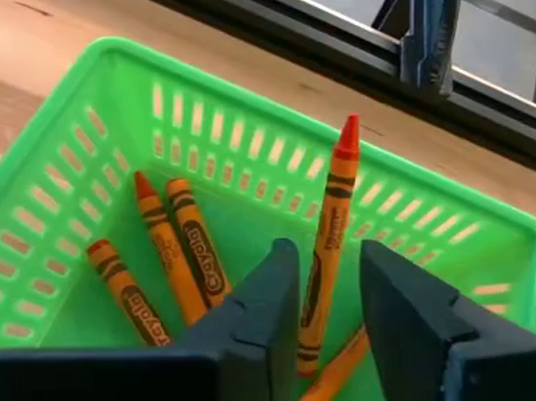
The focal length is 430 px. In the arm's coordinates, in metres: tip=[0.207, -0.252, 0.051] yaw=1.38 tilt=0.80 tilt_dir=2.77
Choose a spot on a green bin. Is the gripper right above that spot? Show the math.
Green bin: at (62, 164)
Going straight down, the gripper lands at: (331, 261)
Error right in the picture ≈ -0.077 m
Error up in the picture ≈ 0.028 m
Picture right, in the arm's axes = (cos(yaw), sin(yaw)) = (cos(1.38), sin(1.38)) = (0.190, 0.982)
Picture up, in the arm's axes = (-sin(yaw), cos(yaw)) = (-0.982, 0.190)
Move = error right × picture right + error up × picture up = -0.077 × (0.190, 0.982) + 0.028 × (-0.982, 0.190) = (-0.042, -0.070) m
New position = tip + move = (0.207, -0.252) + (-0.042, -0.070) = (0.165, -0.322) m
Distance to move = √((-0.042)² + (-0.070)²) = 0.082 m
Lined up (within 0.02 m)? 0.082 ≥ 0.02, so no
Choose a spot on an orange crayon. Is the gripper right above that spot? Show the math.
Orange crayon: at (329, 240)
Going straight down, the gripper lands at: (331, 261)
Error right in the picture ≈ -0.001 m
Error up in the picture ≈ 0.006 m
Picture right, in the arm's axes = (cos(yaw), sin(yaw)) = (cos(1.38), sin(1.38)) = (0.190, 0.982)
Picture up, in the arm's axes = (-sin(yaw), cos(yaw)) = (-0.982, 0.190)
Move = error right × picture right + error up × picture up = -0.001 × (0.190, 0.982) + 0.006 × (-0.982, 0.190) = (-0.006, 0.000) m
New position = tip + move = (0.207, -0.252) + (-0.006, 0.000) = (0.201, -0.252) m
Distance to move = √((-0.006)² + 0.000²) = 0.006 m
Lined up (within 0.02 m)? 0.006 < 0.02, so yes
